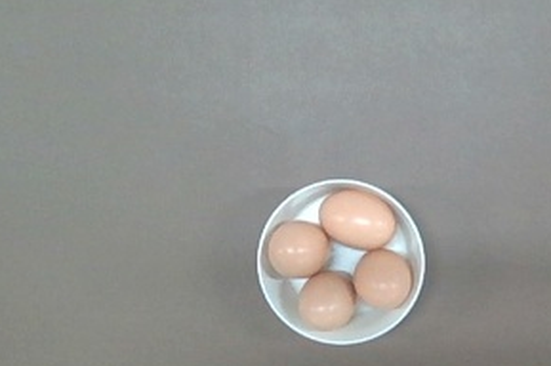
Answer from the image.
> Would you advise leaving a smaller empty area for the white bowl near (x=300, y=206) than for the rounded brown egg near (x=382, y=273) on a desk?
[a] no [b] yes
[a] no
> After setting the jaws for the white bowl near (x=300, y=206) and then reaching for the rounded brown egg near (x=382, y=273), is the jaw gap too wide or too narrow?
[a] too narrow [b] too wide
[b] too wide
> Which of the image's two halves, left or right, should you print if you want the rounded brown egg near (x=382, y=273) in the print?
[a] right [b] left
[a] right
